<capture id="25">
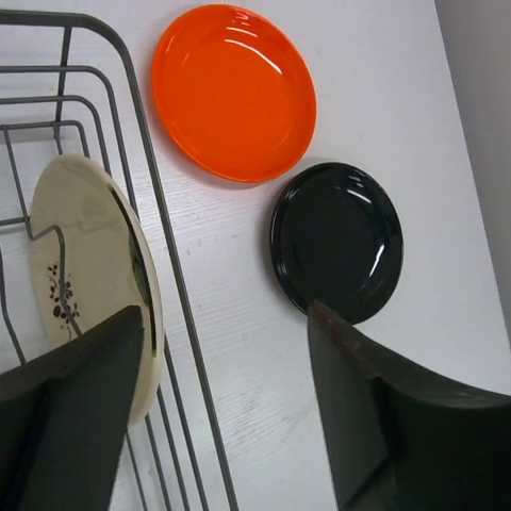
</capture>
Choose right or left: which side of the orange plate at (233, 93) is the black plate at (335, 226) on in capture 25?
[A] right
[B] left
A
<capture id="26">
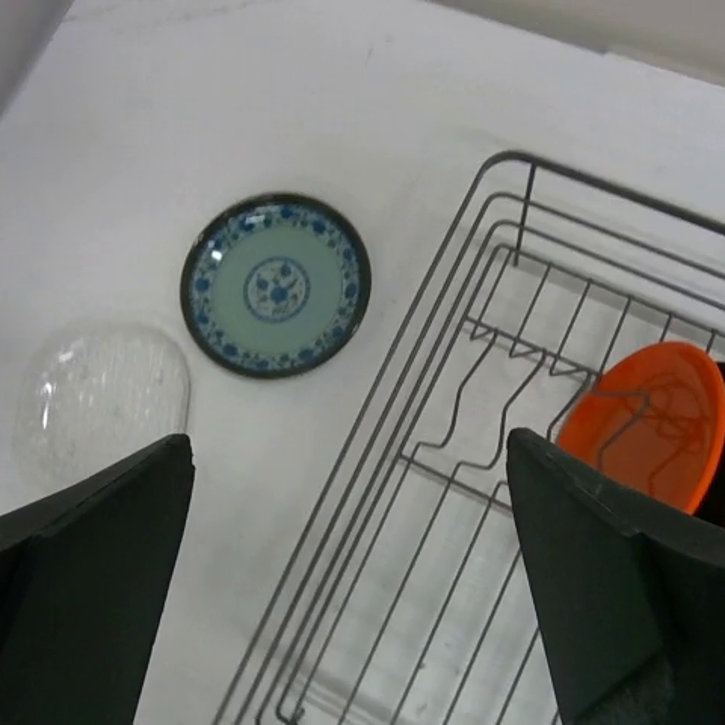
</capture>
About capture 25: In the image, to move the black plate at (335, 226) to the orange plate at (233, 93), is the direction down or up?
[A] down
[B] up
B
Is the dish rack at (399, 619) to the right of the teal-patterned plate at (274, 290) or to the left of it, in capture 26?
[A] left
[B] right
B
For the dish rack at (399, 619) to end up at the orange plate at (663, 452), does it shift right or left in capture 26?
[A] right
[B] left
A
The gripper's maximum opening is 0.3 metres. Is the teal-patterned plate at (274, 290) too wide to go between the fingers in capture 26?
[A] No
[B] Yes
A
